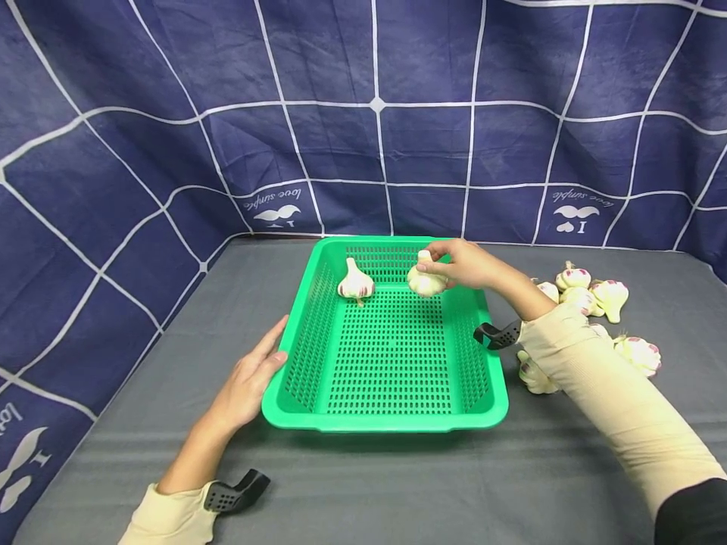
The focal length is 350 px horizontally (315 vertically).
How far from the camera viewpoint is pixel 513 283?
387 millimetres

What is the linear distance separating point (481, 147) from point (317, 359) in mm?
464

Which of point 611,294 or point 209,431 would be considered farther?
point 611,294

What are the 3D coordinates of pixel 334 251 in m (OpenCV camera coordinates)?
(-0.047, -0.040, 0.607)

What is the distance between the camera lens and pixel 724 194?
0.53 m

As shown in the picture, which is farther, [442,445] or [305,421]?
[442,445]

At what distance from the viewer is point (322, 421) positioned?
36.1 cm

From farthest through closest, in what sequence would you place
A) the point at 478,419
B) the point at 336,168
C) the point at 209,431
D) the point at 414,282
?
the point at 336,168, the point at 414,282, the point at 209,431, the point at 478,419

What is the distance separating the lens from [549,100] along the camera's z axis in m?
0.50

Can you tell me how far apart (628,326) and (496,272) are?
0.33m

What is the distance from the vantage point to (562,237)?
0.69 meters

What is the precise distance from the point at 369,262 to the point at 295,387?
275mm

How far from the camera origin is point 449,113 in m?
0.54

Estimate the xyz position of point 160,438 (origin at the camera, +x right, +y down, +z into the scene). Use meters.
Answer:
(-0.248, 0.230, 0.472)

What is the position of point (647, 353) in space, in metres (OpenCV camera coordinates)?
(0.396, 0.127, 0.439)

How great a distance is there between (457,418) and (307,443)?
0.21 meters

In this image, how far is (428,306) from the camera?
1.986 feet

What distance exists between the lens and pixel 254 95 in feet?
1.85

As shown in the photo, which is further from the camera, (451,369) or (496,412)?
(451,369)

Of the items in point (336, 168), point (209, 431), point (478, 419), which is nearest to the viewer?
point (478, 419)

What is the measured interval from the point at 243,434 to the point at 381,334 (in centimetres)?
23.7

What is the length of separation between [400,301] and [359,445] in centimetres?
26.4

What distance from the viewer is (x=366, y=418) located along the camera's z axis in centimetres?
35.8
